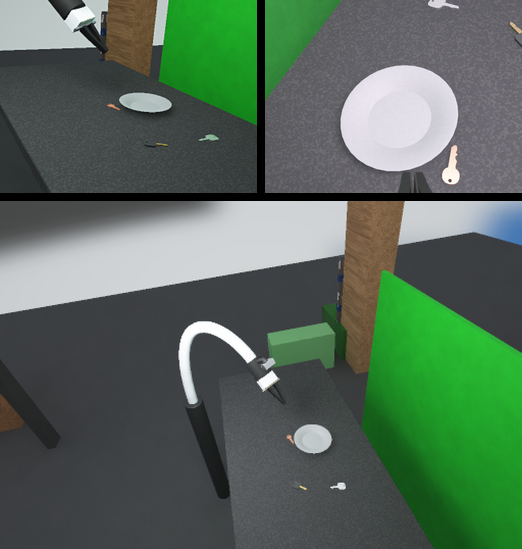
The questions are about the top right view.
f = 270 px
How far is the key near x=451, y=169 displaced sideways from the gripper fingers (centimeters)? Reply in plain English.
The lateral move that lines the hand up with the key near x=451, y=169 is 5.2 centimeters to the right.
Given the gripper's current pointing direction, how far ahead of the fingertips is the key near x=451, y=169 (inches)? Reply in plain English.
The approach-axis offset between the TCP and the key near x=451, y=169 is 5.0 inches.
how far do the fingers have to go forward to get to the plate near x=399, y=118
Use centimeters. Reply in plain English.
Along the tool axis, the plate near x=399, y=118 sits beyond the tool tip by 18.2 centimeters.
